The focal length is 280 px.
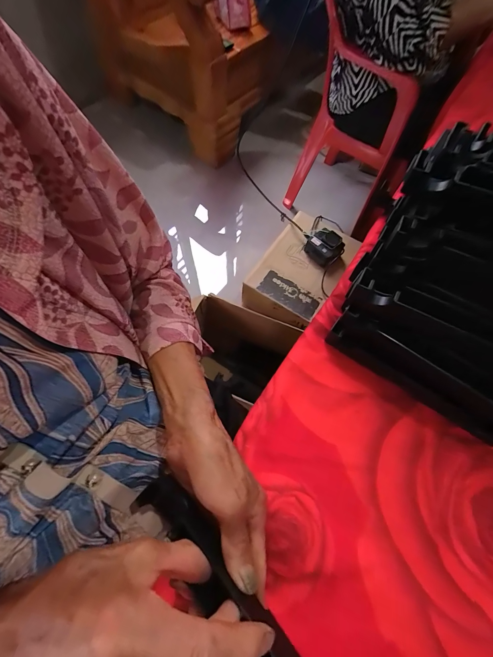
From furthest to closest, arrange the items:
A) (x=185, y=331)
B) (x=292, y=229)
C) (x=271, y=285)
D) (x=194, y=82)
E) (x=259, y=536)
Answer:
(x=194, y=82), (x=292, y=229), (x=271, y=285), (x=185, y=331), (x=259, y=536)

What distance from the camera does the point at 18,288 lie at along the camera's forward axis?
151 millimetres

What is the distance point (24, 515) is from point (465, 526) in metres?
0.356

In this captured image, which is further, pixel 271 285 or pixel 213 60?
pixel 213 60

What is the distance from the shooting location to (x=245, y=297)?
0.763 meters

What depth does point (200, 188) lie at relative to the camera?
137.5 centimetres

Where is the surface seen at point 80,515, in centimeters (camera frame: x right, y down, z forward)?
(-12.1, 13.7, 20.5)

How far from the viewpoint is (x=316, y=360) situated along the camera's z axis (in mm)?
328

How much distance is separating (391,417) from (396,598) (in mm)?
147

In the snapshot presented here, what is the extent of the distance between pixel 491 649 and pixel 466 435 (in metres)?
0.164

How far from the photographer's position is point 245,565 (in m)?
0.198

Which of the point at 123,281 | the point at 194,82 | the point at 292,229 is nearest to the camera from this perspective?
the point at 123,281

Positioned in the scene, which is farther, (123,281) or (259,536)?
(123,281)

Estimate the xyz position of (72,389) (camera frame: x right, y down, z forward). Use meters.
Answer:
(-0.126, 0.044, 0.203)

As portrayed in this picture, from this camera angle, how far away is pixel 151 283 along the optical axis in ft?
1.047

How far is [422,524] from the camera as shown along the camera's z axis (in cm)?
25.9

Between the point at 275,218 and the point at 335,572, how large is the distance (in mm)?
1346

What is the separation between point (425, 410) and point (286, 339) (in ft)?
1.310

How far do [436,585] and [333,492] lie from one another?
0.345ft

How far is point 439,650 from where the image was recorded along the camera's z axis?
0.719ft

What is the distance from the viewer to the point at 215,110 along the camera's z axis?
3.464 feet

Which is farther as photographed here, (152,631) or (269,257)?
(269,257)

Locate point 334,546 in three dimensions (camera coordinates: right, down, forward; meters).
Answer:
(0.077, 0.193, 0.248)
